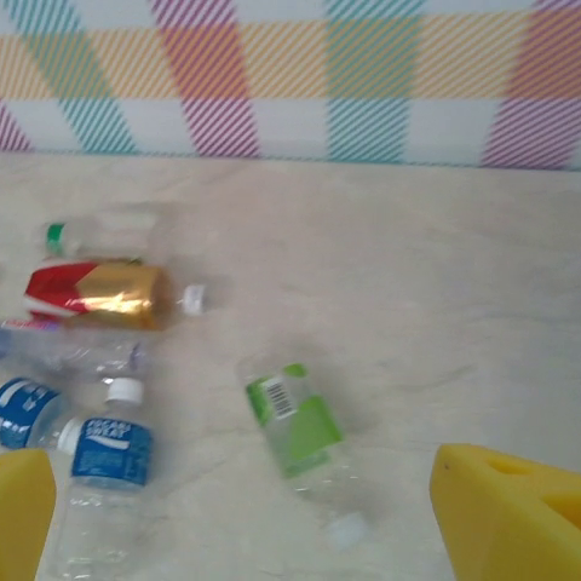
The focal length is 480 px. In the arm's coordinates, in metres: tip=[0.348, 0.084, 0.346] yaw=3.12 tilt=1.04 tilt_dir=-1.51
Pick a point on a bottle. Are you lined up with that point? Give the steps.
Bottle: at (304, 436)
Going straight down, the gripper lands at: (300, 568)
Gap right in the image ≈ 0.012 m
Gap up in the image ≈ 0.086 m
Image right, in the arm's axes = (cos(yaw), sin(yaw)) = (cos(3.12), sin(3.12)) = (-1.000, 0.022)
Image up, in the arm's axes = (-sin(yaw), cos(yaw)) = (-0.022, -1.000)
Move = gap right * image right + gap up * image up = 0.012 * (-1.000, 0.022) + 0.086 * (-0.022, -1.000) = (-0.014, -0.086) m
New position = tip + move = (0.348, 0.084) + (-0.014, -0.086) = (0.334, -0.002) m
Distance to move = sqrt((-0.014)^2 + (-0.086)^2) = 0.087 m
Lined up (within 0.02 m)? 0.087 >= 0.02, so no
